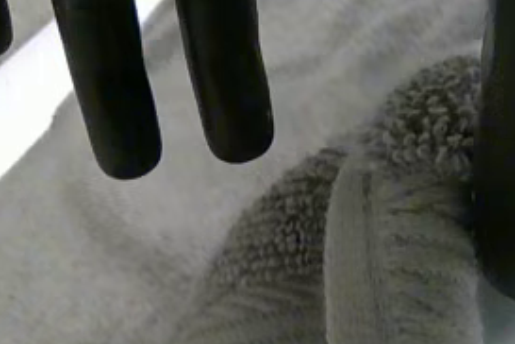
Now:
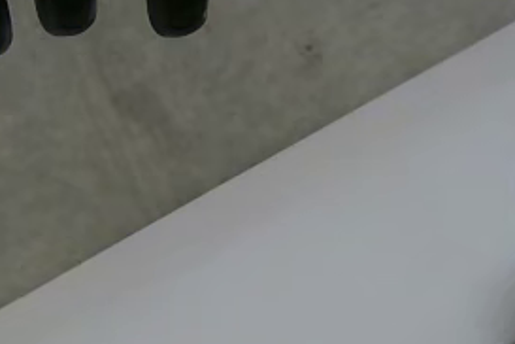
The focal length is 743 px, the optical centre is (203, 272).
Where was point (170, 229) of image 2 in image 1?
out of view
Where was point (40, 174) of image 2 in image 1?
out of view
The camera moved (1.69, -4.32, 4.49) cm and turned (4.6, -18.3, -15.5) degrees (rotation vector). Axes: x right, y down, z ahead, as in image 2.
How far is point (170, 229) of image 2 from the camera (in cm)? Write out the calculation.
Match in image 1: out of view, so can't triangulate
Estimated depth ≈ 65.9 cm
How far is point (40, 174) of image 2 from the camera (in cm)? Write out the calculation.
Match in image 1: out of view, so can't triangulate
Estimated depth ≈ 66.1 cm
